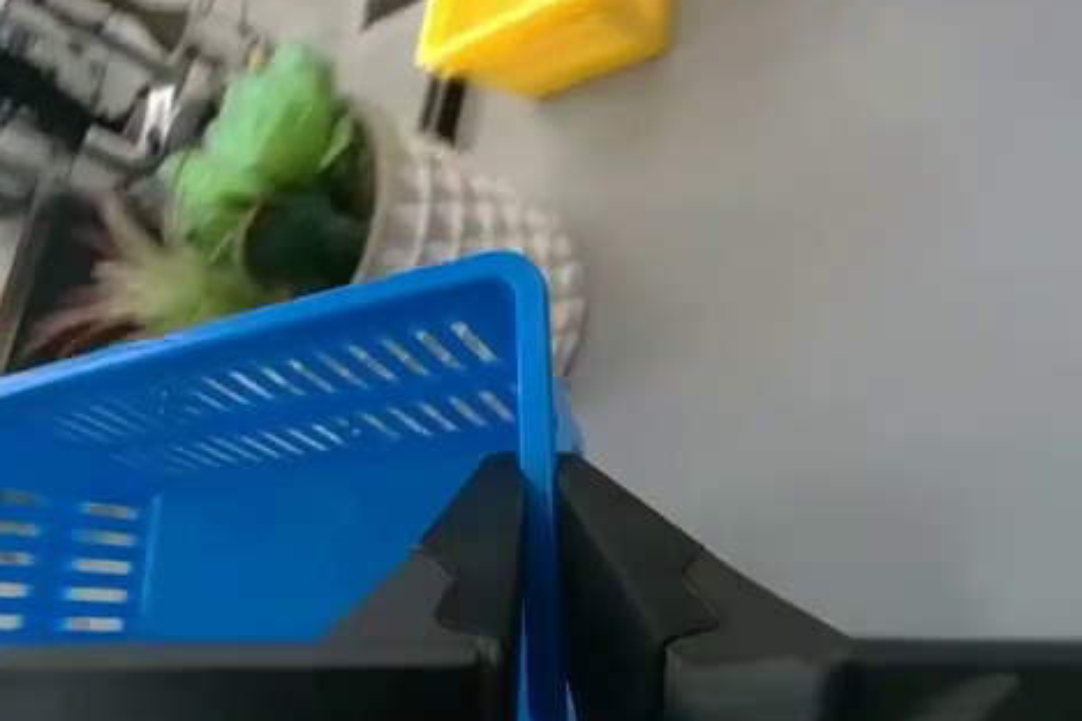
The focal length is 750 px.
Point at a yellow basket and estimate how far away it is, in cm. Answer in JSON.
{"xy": [549, 1], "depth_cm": 38.3}
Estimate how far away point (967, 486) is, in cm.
25.4
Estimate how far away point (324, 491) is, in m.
0.190
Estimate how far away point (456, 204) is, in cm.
31.0
